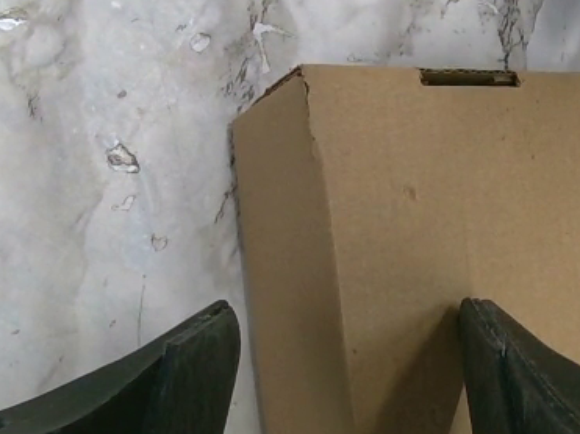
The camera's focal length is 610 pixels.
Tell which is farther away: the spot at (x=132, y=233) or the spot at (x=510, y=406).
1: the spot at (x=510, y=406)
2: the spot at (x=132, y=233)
2
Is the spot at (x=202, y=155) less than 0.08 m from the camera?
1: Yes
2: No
2
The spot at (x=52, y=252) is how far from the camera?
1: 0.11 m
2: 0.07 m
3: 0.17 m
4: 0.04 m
3
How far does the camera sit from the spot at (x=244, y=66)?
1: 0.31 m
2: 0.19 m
2
